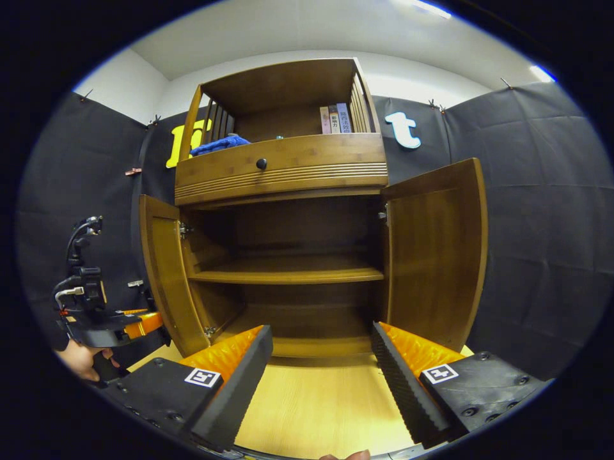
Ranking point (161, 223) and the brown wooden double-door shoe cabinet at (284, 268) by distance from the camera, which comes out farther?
The brown wooden double-door shoe cabinet at (284, 268)

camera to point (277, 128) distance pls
82.0 centimeters

